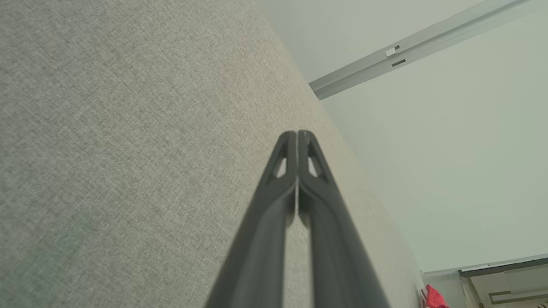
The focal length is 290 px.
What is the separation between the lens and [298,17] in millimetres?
685

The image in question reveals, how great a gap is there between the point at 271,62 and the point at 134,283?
27.0cm

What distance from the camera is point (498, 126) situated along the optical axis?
77.8 cm

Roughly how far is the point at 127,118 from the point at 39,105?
0.043m

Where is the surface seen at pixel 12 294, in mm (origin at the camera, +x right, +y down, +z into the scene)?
(-105, 57, 122)

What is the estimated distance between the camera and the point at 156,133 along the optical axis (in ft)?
0.615

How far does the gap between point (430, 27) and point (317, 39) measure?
27.1cm

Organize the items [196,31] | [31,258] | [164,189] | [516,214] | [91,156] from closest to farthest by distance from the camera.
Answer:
1. [31,258]
2. [91,156]
3. [164,189]
4. [196,31]
5. [516,214]

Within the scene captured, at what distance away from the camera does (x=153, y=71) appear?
0.645ft

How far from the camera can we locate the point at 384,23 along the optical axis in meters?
0.656

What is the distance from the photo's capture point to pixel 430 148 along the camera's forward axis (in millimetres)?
878

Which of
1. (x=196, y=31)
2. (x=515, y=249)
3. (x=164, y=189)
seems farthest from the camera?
(x=515, y=249)

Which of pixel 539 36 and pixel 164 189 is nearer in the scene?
pixel 164 189

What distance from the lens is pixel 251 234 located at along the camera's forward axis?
2.47 inches

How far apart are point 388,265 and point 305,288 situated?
269mm

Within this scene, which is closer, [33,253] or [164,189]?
[33,253]

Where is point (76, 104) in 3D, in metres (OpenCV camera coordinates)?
(-0.103, -0.026, 0.153)

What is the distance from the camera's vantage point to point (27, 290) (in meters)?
0.126

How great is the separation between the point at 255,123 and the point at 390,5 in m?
0.550

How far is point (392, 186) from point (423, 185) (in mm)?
101

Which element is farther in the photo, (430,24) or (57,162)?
(430,24)

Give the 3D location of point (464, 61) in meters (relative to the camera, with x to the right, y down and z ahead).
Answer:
(0.480, -0.232, 0.682)

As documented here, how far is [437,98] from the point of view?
764 millimetres
